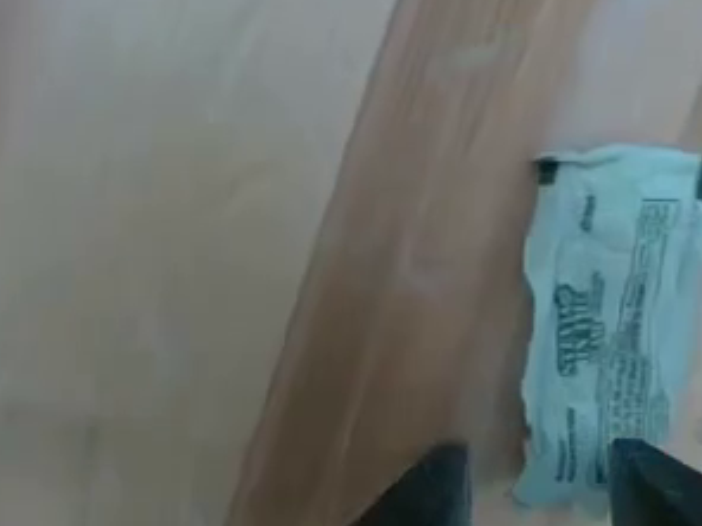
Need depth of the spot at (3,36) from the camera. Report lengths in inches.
I'd estimate 3.5 inches.
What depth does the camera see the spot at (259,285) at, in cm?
It's 9.7 centimeters away.
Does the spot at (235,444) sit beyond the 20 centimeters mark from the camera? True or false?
false
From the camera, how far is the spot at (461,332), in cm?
I'd estimate 10.5 centimeters.
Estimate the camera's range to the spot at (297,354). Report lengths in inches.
It's roughly 3.9 inches from the lens.
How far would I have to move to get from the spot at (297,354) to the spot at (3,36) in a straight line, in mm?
Straight line: 47 millimeters.
